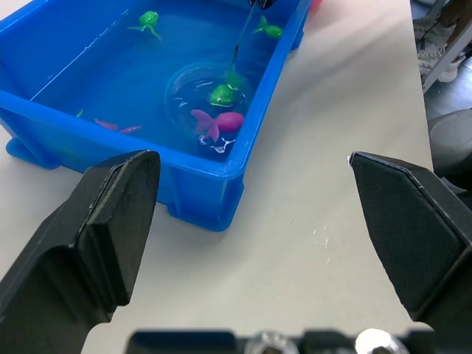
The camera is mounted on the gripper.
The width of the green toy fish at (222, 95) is 2.0 centimeters.
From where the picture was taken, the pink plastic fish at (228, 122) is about 24.0 centimeters away.
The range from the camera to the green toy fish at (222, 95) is 25.5 centimeters.
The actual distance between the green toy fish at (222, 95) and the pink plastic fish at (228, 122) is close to 3.1 centimeters.
